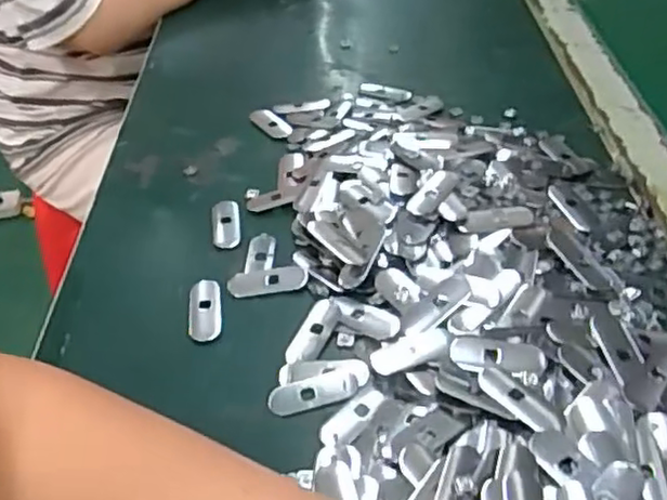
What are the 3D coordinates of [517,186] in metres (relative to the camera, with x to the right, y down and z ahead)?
(0.128, -0.044, 0.490)

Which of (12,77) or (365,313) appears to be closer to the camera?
(365,313)

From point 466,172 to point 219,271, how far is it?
18.5cm

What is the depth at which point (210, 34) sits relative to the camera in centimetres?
75.5

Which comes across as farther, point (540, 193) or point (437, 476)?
point (540, 193)

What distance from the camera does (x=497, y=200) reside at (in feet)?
1.548

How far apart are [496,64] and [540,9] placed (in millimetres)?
121

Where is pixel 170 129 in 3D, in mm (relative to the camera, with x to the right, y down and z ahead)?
(-142, -105, 611)

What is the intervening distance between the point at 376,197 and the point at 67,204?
0.612m

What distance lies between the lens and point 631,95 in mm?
601

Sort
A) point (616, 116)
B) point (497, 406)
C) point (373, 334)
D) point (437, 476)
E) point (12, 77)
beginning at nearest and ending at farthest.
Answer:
point (437, 476), point (497, 406), point (373, 334), point (616, 116), point (12, 77)

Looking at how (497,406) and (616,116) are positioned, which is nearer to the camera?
(497,406)

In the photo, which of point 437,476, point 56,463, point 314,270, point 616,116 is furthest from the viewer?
point 616,116

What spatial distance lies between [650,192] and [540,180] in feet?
0.249

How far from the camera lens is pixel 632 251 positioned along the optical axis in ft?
1.495

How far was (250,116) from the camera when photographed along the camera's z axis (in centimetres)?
60.9

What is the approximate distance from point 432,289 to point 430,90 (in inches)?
10.18

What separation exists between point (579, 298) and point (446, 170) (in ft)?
0.432

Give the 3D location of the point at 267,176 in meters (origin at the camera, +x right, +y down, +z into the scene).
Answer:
(-0.051, -0.057, 0.545)

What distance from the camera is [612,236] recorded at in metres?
0.463

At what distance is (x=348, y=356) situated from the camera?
41.0 centimetres

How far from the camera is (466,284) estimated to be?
419mm

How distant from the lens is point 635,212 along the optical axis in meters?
0.480
